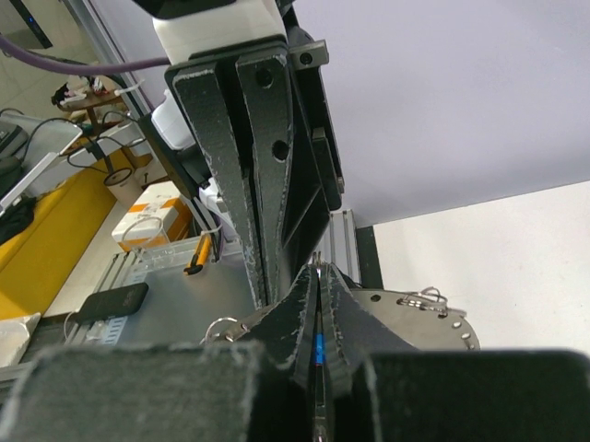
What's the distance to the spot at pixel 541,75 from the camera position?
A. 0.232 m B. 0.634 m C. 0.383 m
B. 0.634 m
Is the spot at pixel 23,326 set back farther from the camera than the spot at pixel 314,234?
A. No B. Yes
B. Yes
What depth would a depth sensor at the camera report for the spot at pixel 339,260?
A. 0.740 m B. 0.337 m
A. 0.740 m
